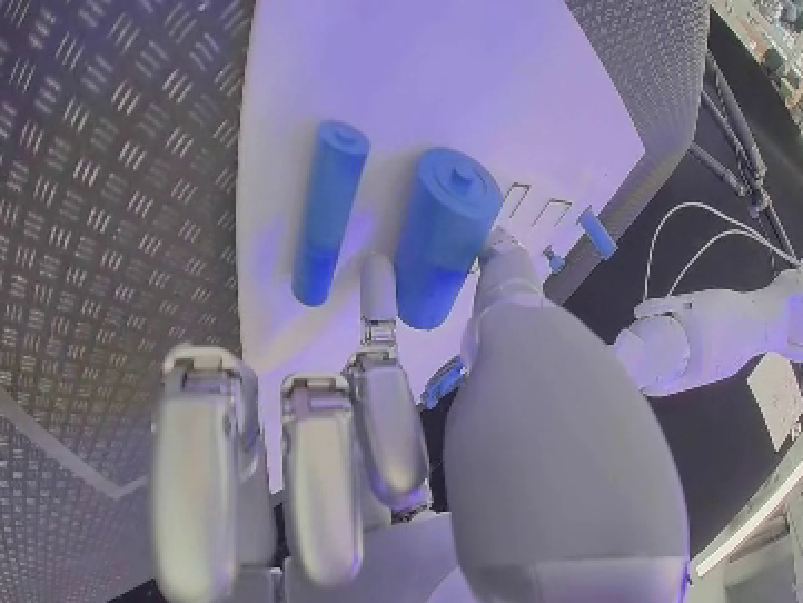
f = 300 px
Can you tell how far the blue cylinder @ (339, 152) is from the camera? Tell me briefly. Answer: 0.068 m from the camera.
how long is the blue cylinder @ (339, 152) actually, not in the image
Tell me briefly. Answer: Approximately 0.051 m.
